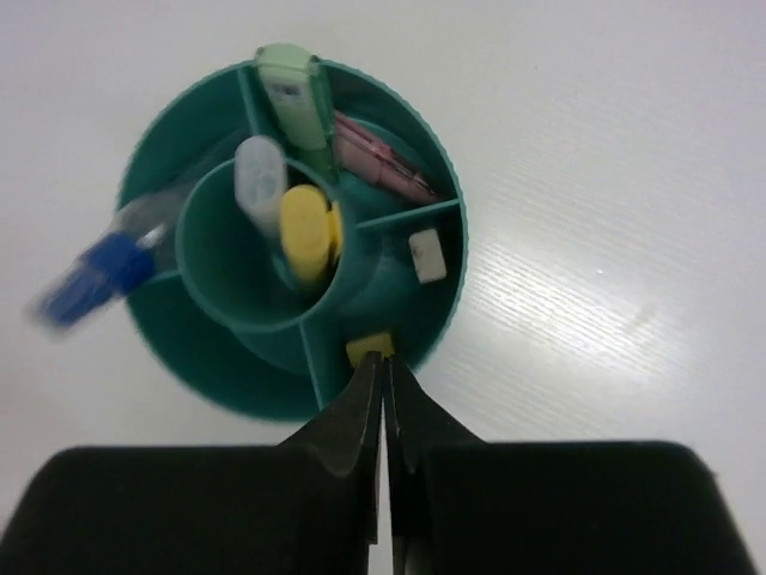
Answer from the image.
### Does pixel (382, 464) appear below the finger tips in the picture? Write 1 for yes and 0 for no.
1.

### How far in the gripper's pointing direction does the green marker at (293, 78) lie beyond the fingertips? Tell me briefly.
About 9.3 centimeters, forward only.

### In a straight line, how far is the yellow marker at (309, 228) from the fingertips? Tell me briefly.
Around 4.7 centimeters, I'd say.

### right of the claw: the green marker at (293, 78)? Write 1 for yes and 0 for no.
0

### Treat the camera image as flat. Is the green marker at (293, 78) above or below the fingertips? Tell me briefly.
In the camera image, the green marker at (293, 78) is above the fingertips.

